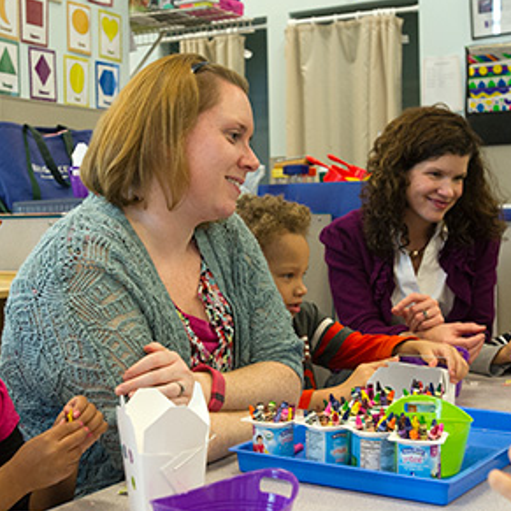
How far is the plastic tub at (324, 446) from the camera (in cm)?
115.4
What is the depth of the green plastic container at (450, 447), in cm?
113.1
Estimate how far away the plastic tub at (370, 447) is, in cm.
111.6
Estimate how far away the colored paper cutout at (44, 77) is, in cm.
381.6
